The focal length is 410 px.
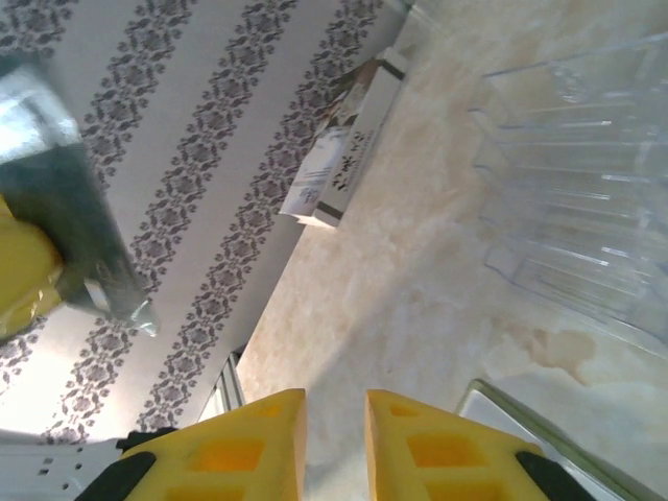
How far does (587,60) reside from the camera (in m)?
0.308

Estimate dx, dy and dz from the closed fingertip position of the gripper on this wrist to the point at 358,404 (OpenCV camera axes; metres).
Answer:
(0.022, 0.102, 0.284)

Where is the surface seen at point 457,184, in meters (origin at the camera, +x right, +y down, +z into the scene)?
(0.116, -0.066, 0.385)

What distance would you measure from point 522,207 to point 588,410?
0.493 ft

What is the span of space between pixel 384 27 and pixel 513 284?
64.1 cm

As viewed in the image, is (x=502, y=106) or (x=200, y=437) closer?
(x=200, y=437)

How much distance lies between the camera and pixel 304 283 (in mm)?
604

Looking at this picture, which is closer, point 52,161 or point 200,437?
point 200,437

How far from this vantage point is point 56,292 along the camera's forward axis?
0.482 ft

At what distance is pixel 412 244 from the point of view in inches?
16.04

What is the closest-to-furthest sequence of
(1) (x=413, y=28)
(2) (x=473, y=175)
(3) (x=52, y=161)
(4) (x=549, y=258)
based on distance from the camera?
(3) (x=52, y=161), (4) (x=549, y=258), (2) (x=473, y=175), (1) (x=413, y=28)

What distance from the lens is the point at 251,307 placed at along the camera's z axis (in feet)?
2.502

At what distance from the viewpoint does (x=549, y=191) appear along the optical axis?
0.290 metres

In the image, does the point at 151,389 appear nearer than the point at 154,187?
No

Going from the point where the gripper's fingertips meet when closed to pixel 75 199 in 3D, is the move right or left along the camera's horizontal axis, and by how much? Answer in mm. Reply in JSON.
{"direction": "left", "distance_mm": 77}

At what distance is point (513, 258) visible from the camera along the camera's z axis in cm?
29.4

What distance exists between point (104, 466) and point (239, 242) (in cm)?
40.7

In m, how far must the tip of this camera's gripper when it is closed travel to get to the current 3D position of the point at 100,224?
0.085

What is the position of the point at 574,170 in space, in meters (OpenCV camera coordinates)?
(0.164, -0.057, 0.277)

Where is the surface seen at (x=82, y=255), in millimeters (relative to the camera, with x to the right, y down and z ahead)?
(-79, 0, 128)

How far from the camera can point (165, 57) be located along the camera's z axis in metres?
0.637

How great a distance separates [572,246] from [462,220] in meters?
0.111

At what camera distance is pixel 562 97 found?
31.5 centimetres

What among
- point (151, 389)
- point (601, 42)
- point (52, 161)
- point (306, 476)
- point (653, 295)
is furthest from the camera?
point (151, 389)

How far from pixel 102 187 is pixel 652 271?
2.261ft

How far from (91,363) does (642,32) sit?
807mm

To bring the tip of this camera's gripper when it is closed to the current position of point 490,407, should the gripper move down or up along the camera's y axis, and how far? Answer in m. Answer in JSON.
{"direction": "down", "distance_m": 0.062}
